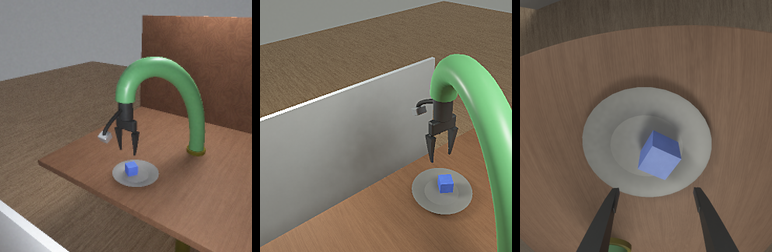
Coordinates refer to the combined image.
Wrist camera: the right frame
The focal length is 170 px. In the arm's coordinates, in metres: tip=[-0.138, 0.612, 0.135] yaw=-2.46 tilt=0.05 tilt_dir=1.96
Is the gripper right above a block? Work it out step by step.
Block: pixel (659, 155)
Where the gripper would land: (657, 130)
Gap right in the image ≈ 0.002 m
Gap up in the image ≈ -0.015 m
Image right, in the arm's axes = (cos(yaw), sin(yaw)) = (cos(-2.46), sin(-2.46)) = (-0.777, -0.630)
Image up, in the arm's axes = (-sin(yaw), cos(yaw)) = (0.630, -0.777)
Move = gap right * image right + gap up * image up = 0.002 * (-0.777, -0.630) + (-0.015) * (0.630, -0.777) = (-0.011, 0.010) m
Goal = tip + move = (-0.138, 0.612) + (-0.011, 0.010) = (-0.149, 0.622) m
Distance to move = sqrt((-0.011)^2 + 0.010^2) = 0.015 m
Lined up (within 0.02 m)? 0.015 < 0.02, so yes
